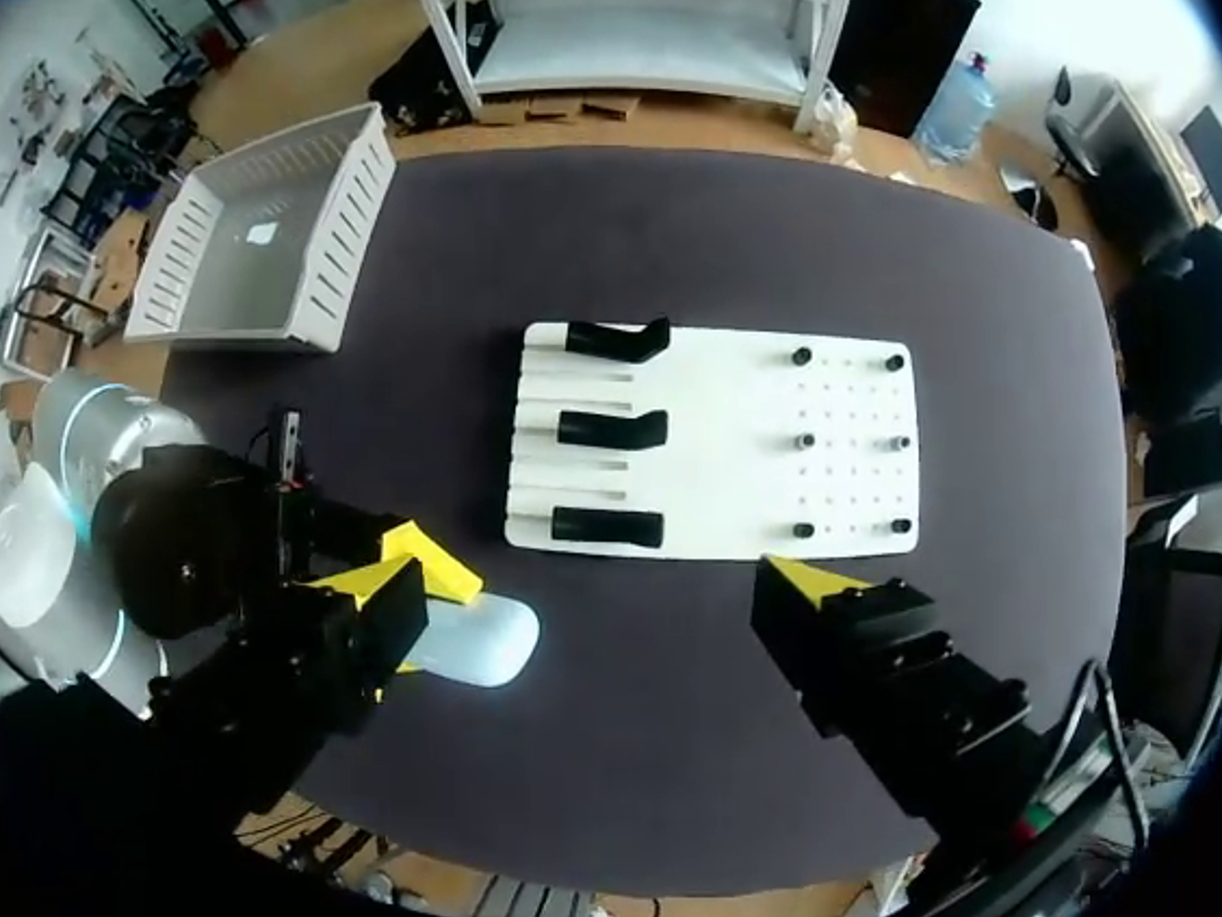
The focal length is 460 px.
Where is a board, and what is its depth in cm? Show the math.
Pixel: (848, 451)
Edge pixels: (710, 558), (716, 328)
Span in pixels = √((716 − 710)² + (558 − 328)²) = 230 px
Physical span ≈ 15.8 cm
Distance = focal length × physical span ÷ span in pixels = 460 × 15.8 ÷ 230 = 31.6 cm
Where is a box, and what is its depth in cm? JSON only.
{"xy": [265, 224], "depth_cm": 40.1}
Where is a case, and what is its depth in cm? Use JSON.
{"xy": [482, 642], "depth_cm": 14.2}
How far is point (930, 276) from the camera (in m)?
0.321
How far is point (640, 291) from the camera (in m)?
0.336
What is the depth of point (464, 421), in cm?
32.4
